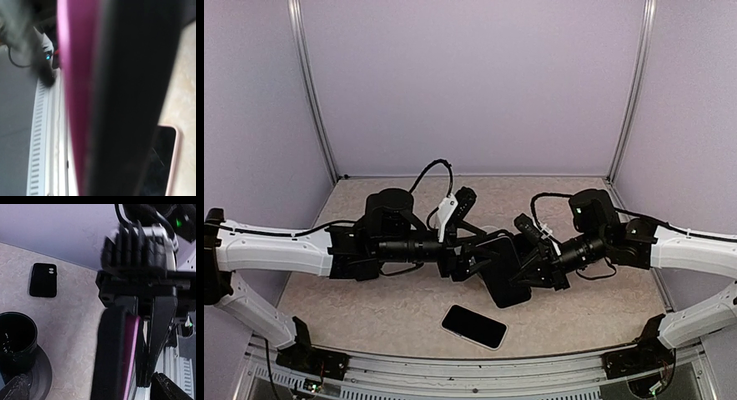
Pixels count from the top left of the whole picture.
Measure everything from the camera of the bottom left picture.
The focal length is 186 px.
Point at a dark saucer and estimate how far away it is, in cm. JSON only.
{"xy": [41, 372], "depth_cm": 32.0}
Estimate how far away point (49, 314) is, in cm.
45.1
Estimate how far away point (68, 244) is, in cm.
69.6
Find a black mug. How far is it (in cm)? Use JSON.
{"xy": [12, 338], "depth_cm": 34.1}
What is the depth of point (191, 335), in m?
0.483
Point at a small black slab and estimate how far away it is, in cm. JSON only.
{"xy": [43, 279], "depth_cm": 54.2}
